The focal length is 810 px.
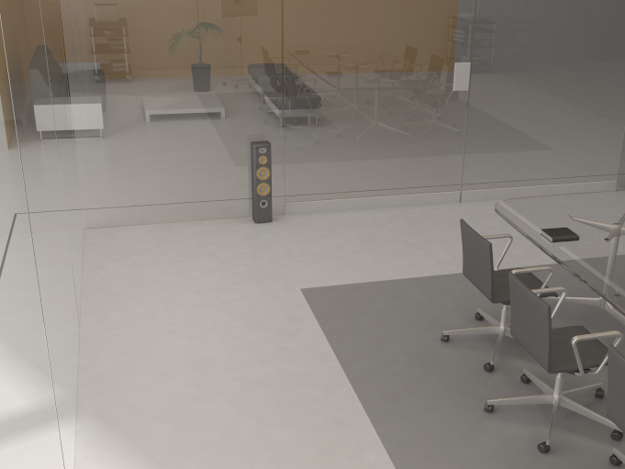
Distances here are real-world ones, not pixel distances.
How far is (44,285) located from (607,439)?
9.48ft

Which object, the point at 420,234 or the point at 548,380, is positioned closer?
the point at 548,380

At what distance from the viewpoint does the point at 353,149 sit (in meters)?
7.31

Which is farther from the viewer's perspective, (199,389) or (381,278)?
(381,278)

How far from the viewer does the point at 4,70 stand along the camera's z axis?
2805 millimetres

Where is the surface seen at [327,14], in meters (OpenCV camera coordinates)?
(0.13, -1.83, 6.83)

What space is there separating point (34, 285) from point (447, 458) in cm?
217

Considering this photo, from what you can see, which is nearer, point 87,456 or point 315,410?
point 87,456

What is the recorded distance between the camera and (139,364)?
16.1 ft

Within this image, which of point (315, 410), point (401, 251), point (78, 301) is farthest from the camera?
point (401, 251)

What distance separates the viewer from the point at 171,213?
7.14 metres

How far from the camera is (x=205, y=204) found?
23.6 feet

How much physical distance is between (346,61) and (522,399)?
3.67 meters

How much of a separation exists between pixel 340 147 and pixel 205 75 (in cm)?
133

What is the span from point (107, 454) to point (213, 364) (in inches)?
38.3

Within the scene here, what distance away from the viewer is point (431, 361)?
4937 millimetres

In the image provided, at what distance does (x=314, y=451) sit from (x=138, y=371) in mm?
1304

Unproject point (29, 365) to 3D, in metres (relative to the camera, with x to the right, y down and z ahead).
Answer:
(-0.93, 0.43, 2.73)

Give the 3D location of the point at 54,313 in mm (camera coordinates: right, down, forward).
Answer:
(-1161, 358, 3751)

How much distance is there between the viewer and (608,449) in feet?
13.4

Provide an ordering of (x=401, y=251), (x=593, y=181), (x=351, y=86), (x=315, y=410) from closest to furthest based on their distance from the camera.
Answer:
(x=315, y=410) < (x=401, y=251) < (x=351, y=86) < (x=593, y=181)

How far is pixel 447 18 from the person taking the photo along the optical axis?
279 inches

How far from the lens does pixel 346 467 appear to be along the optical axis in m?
3.98
